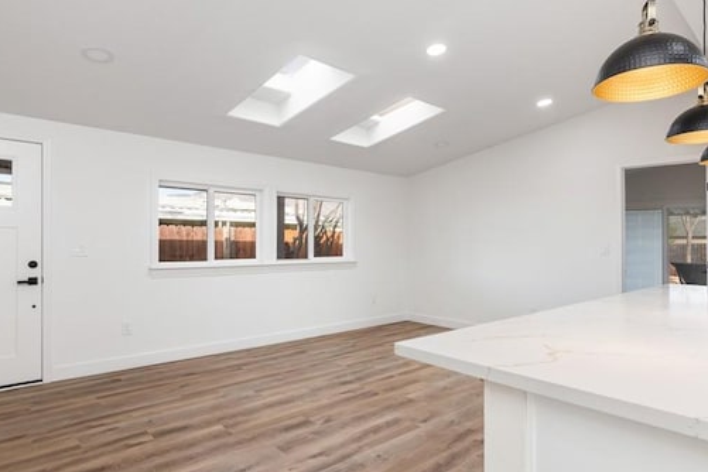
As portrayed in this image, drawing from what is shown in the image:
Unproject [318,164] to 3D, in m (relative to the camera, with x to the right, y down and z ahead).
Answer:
(-0.47, -0.97, 5.76)

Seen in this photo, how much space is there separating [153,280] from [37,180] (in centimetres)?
134

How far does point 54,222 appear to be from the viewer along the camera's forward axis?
3923 mm

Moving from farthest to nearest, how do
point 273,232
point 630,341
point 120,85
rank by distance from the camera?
point 273,232
point 120,85
point 630,341

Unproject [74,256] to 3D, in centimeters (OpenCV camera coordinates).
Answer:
(-256, 19, 401)

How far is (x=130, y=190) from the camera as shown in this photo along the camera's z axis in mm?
4322

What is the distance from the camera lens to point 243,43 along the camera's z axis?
9.93 feet

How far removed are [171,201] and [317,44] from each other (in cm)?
255

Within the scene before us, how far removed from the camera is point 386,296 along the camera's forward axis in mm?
6645

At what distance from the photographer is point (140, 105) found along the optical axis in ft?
12.4

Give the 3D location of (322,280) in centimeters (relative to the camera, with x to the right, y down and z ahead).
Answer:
(-42, 61, 584)

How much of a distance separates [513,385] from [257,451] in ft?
6.67

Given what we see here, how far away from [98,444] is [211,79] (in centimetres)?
271

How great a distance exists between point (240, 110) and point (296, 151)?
105cm

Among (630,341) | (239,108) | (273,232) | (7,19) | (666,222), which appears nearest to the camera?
(630,341)

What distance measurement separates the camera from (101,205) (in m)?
4.16

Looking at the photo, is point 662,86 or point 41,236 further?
point 41,236

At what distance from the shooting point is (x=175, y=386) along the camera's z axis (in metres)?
3.75

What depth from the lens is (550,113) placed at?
4.86 metres

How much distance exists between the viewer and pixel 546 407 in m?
1.08

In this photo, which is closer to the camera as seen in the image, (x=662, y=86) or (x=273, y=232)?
(x=662, y=86)

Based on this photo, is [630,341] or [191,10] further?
[191,10]

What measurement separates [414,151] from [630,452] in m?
5.03
